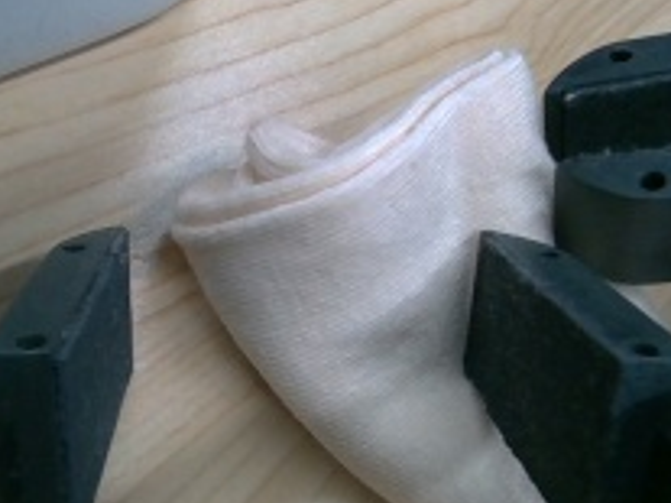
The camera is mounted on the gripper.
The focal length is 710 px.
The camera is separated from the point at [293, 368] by 9.6 cm.
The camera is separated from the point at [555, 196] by 9.9 cm.
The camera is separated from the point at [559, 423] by 7.9 cm.
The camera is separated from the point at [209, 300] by 11.7 cm.
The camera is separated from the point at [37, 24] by 10.5 cm.
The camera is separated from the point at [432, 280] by 9.7 cm.
